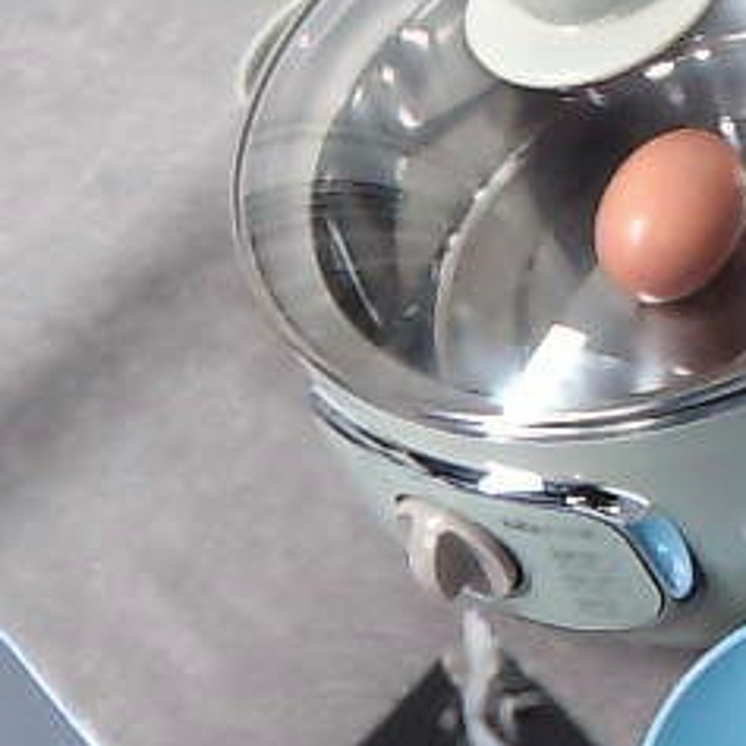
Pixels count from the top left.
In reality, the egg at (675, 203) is 44 millimeters wide.
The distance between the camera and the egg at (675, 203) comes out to 418 millimeters.
